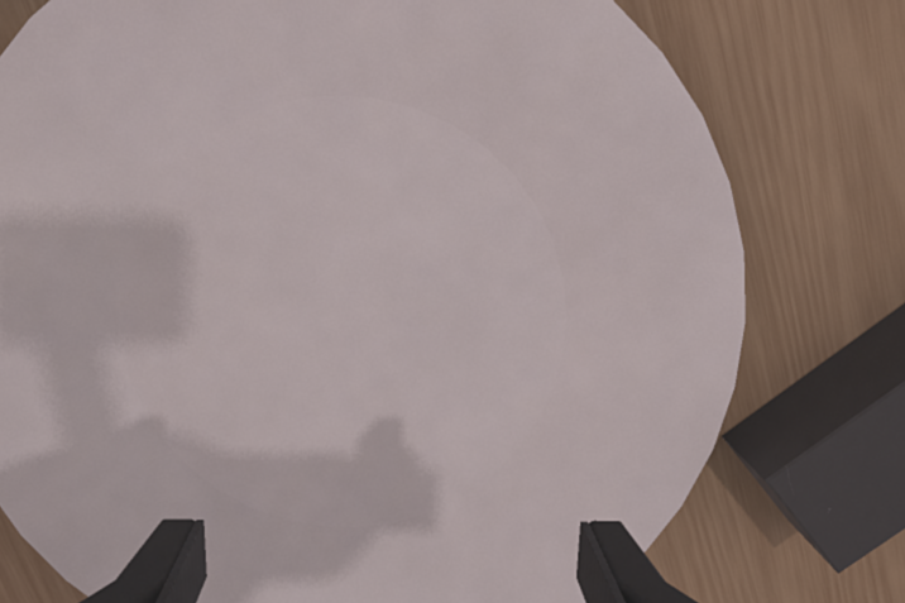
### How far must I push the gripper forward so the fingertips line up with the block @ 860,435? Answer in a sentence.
The forward distance from the fingertips along the approach axis to the block @ 860,435 is 111 mm.

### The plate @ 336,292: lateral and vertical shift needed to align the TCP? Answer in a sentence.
Aligning the claw with the plate @ 336,292 in the gripper frame takes 20 mm to the left and 12 mm up.

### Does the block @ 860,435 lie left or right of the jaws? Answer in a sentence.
Measured against the claw, the block @ 860,435 lies right.

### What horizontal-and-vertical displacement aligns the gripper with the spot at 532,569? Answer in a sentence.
Depth aside, aligning with the spot at 532,569 needs a move of 50 mm to the right and 90 mm down.

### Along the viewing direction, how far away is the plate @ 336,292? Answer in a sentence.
Measured from the camera, the plate @ 336,292 is 271 mm away.

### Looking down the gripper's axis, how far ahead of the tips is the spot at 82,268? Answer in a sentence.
The gripper's remaining advance to be level with the spot at 82,268 is 139 mm.

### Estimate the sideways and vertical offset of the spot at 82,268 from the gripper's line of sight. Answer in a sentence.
The horizontal and vertical correction to target the spot at 82,268 is 105 mm to the left and 22 mm up.

